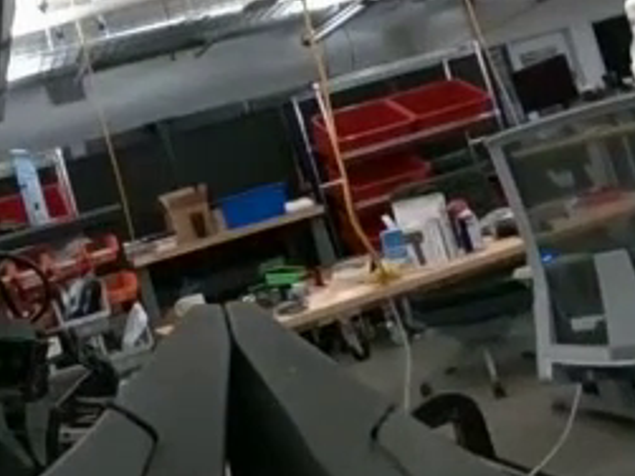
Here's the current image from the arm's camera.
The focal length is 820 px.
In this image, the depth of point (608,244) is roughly 2.22 meters.
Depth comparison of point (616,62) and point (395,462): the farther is point (616,62).
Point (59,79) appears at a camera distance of 4.72 meters.
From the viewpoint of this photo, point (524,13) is 5.42 meters away.
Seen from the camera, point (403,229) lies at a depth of 2.61 meters.
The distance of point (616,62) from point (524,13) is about 0.64 meters.
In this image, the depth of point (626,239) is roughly 2.19 meters.
